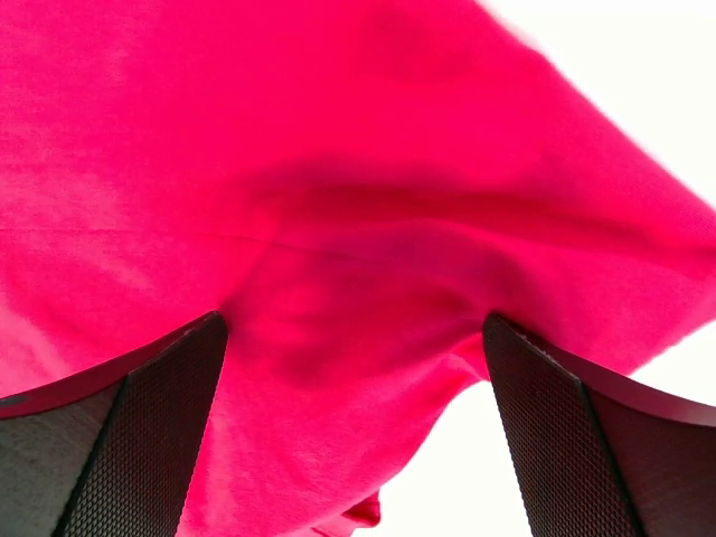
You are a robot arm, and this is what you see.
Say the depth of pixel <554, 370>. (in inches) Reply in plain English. 4 inches from the camera.
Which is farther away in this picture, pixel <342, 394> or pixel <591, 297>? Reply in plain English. Pixel <342, 394> sits farther back.
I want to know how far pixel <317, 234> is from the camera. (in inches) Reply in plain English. The camera is 5 inches from pixel <317, 234>.
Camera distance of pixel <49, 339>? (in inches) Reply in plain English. Around 6 inches.
